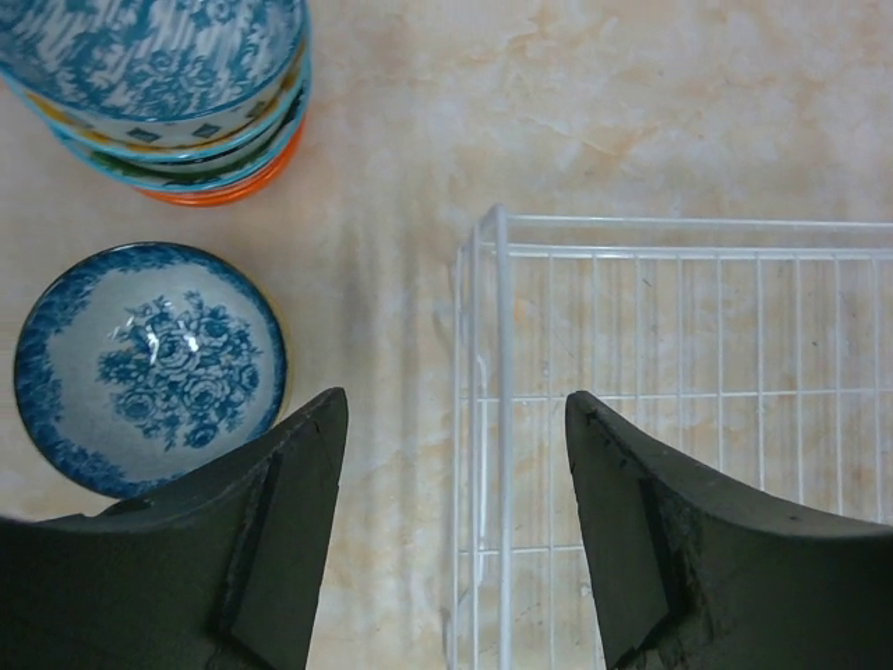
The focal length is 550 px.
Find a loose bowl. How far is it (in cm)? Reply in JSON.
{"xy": [148, 366], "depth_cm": 28.6}
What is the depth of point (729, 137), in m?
0.379
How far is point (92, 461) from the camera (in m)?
0.250
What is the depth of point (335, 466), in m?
0.136
